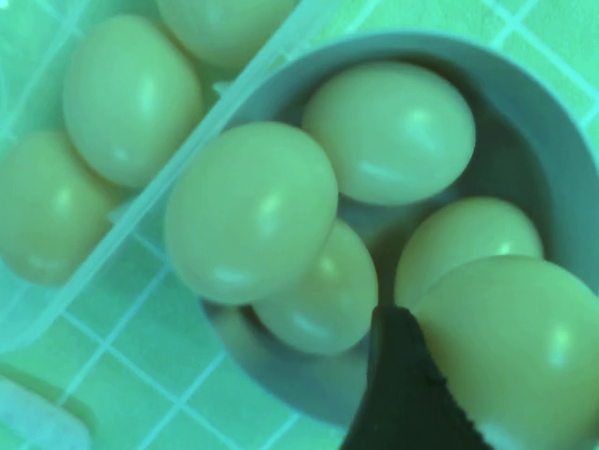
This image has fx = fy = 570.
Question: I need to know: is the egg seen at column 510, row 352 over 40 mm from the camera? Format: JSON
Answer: {"result": true}

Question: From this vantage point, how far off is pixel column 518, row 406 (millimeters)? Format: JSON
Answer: {"result_mm": 105}

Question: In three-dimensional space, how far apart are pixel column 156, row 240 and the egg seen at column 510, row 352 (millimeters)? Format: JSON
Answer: {"result_mm": 147}

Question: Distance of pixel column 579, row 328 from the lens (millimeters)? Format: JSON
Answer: {"result_mm": 110}

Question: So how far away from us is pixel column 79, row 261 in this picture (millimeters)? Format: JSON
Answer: {"result_mm": 188}

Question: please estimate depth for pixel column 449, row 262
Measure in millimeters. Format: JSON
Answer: {"result_mm": 172}

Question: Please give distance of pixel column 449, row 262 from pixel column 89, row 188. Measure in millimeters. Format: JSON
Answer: {"result_mm": 119}

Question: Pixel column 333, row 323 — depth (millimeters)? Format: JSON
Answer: {"result_mm": 181}

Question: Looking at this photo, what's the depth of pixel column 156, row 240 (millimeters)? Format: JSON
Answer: {"result_mm": 218}

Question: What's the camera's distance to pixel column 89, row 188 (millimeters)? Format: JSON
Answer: {"result_mm": 190}

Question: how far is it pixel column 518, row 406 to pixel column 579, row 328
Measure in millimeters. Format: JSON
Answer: {"result_mm": 20}

